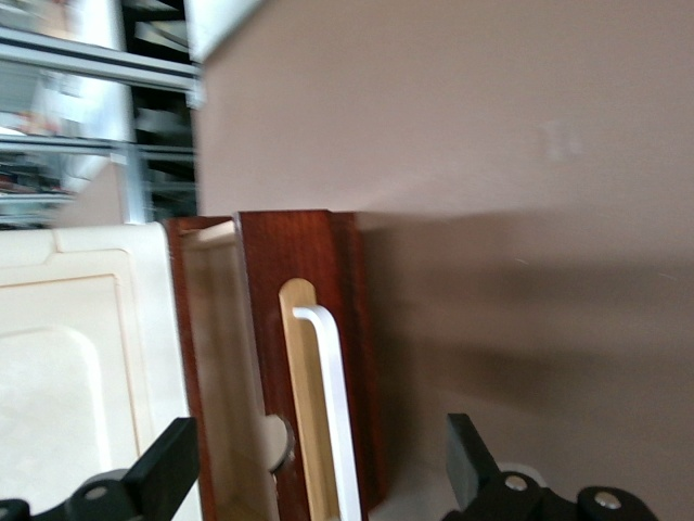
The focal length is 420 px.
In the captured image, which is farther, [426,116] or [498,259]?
[426,116]

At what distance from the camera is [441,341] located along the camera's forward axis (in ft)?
1.29

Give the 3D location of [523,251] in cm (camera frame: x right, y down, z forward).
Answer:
(13.2, -1.2, 32.0)

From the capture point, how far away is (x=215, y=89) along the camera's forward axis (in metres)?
0.69

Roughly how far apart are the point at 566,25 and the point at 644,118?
0.08 meters

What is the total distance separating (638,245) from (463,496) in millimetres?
217

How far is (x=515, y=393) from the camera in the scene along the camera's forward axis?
13.40 inches

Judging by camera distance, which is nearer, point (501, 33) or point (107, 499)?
point (107, 499)

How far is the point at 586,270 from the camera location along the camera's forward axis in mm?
288

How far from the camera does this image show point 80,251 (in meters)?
0.31

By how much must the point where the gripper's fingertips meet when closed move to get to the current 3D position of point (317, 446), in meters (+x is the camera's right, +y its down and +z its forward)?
(-0.012, 0.078, 0.139)

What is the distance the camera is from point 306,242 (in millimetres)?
391

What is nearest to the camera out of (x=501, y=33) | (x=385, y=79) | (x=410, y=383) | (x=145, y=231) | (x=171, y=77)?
(x=501, y=33)

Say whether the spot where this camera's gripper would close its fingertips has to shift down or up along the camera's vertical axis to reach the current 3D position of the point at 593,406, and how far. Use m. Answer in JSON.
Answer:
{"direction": "down", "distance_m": 0.046}

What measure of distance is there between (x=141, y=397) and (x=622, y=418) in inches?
13.95

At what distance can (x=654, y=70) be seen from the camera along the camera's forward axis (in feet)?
0.80

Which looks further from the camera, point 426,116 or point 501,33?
point 426,116

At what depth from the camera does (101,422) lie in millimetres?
317

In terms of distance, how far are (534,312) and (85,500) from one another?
0.30 metres

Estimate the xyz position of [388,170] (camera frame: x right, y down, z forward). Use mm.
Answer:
(38, -94, 417)

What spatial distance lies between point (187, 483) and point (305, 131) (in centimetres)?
44.4

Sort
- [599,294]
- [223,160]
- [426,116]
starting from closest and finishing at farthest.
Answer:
[599,294] → [426,116] → [223,160]

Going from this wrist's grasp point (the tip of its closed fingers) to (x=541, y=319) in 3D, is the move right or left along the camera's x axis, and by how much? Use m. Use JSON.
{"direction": "right", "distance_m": 0.156}

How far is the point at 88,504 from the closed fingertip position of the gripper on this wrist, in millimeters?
83

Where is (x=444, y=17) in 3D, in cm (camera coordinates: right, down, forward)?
(7.8, -20.6, 34.6)

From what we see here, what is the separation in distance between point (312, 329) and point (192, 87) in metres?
0.65

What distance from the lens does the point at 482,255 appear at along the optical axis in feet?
1.14
